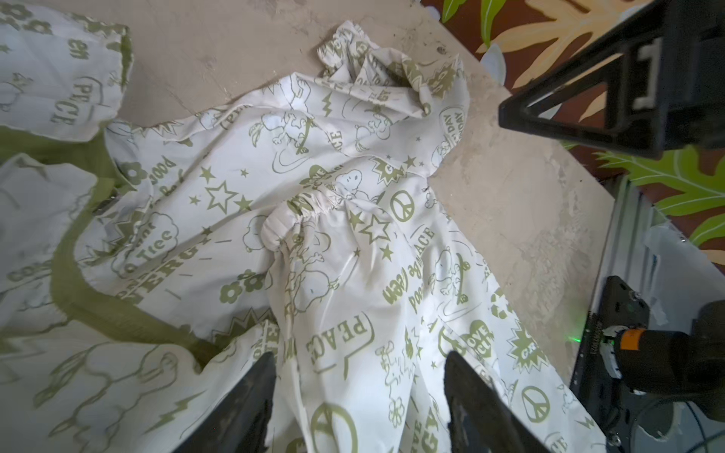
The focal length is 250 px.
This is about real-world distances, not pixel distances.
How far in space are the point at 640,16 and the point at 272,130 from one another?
0.236 meters

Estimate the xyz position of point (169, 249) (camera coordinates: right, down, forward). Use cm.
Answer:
(-14.0, 1.8, 18.6)

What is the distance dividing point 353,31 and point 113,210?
29.2 centimetres

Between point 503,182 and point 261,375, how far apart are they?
37.1cm

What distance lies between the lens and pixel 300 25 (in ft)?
1.050

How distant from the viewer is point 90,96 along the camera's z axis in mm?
197

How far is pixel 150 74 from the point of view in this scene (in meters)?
0.242

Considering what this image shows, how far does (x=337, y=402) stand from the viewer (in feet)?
0.435

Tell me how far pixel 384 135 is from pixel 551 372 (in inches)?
11.78

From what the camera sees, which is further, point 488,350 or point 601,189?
point 601,189

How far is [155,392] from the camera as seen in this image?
0.127 metres

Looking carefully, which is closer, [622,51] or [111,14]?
[622,51]

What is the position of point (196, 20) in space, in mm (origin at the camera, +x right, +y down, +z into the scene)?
(-178, -207, 276)

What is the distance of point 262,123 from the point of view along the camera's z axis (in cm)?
22.3

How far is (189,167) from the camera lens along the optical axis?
218mm

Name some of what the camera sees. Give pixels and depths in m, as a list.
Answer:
- gathered sleeve cuff (299, 219): 0.198 m

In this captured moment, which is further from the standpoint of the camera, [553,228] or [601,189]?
[601,189]

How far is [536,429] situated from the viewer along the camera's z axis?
10.04 inches
